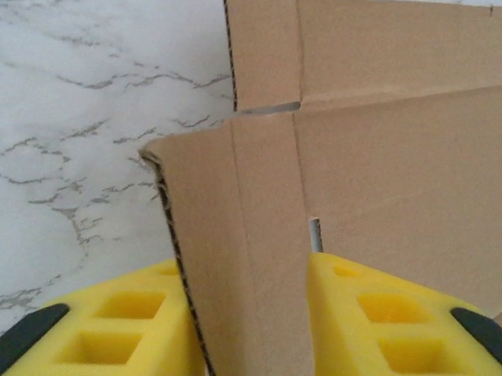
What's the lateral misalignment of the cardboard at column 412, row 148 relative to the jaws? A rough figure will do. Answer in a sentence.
I need to move sideways to line up with the cardboard at column 412, row 148, and the move is 8 cm to the right.
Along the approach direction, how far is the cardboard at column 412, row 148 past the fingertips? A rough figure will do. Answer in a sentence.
Looking down the gripper's axis, the fingertips are behind the cardboard at column 412, row 148 by 11 cm.
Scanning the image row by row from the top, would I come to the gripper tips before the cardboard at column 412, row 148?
No.
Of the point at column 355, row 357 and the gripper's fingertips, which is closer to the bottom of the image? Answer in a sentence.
The point at column 355, row 357 is nearer the bottom of the image than the gripper's fingertips.
